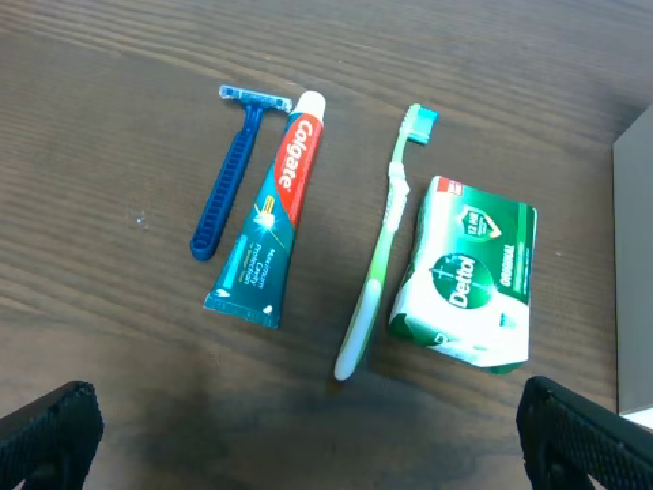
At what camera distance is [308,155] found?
243 millimetres

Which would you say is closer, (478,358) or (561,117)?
(478,358)

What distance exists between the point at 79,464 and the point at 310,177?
19.2cm

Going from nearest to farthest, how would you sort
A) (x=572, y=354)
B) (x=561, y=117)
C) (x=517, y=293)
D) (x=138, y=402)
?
(x=138, y=402) < (x=517, y=293) < (x=572, y=354) < (x=561, y=117)

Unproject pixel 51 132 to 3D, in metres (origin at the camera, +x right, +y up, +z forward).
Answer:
(-0.159, 0.065, 0.243)

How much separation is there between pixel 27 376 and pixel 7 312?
33mm

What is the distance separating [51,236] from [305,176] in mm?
132

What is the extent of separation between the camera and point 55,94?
25.9 cm

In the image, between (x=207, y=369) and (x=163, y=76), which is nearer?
(x=207, y=369)

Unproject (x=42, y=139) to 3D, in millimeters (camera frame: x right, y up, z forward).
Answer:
(-162, 60, 240)

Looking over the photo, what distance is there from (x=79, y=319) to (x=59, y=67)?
7.07 inches

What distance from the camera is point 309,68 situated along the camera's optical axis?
30.4 centimetres

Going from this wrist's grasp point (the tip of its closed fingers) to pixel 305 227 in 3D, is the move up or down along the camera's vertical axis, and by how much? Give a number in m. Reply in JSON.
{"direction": "up", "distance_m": 0.043}

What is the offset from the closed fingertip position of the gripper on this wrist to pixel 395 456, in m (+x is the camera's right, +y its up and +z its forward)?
(0.035, -0.053, 0.087)

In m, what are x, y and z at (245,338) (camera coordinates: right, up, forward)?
(-0.037, -0.042, 0.198)

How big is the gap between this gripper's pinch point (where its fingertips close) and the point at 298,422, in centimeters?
9.7

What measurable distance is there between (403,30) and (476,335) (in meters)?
0.257

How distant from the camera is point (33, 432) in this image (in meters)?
0.070

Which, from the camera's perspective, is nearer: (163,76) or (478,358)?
(478,358)

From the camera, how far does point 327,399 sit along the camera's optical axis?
0.622 ft

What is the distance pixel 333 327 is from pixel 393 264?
1.90 inches

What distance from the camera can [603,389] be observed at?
21.2 centimetres

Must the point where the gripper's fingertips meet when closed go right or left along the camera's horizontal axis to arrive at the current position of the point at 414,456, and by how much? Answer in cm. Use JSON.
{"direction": "right", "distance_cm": 4.3}

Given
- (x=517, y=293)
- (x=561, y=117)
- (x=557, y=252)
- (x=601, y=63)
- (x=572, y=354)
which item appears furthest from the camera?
(x=601, y=63)

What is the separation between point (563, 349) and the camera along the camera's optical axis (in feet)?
0.722

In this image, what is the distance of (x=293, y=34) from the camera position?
1.059ft

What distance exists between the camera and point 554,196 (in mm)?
273
